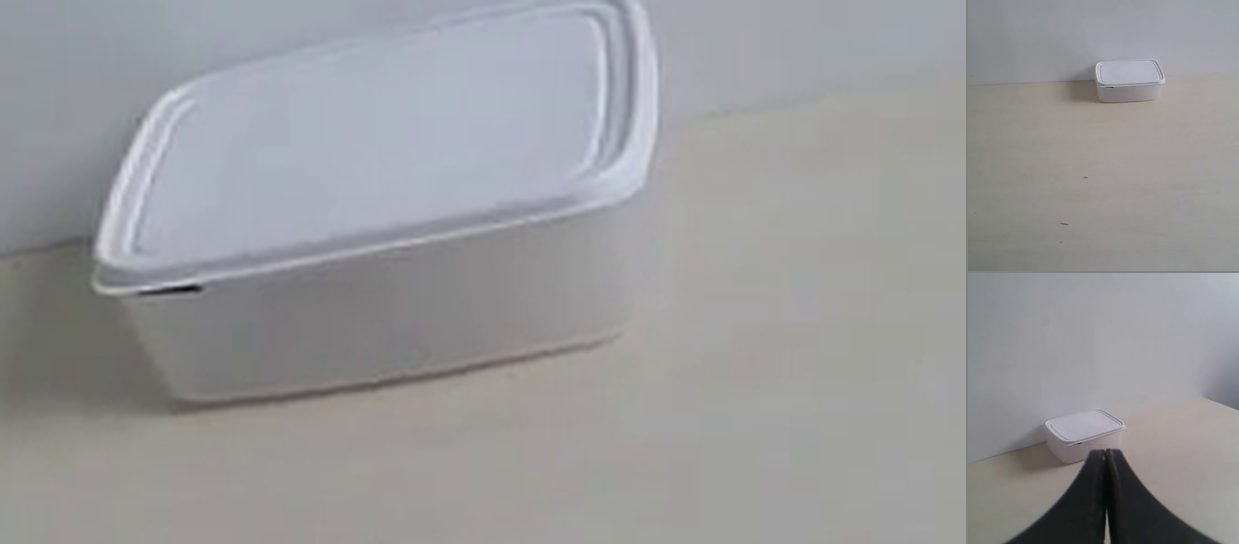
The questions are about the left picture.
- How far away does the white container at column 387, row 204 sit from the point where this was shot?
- Approx. 57.4 centimeters
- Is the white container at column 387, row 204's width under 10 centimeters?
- No
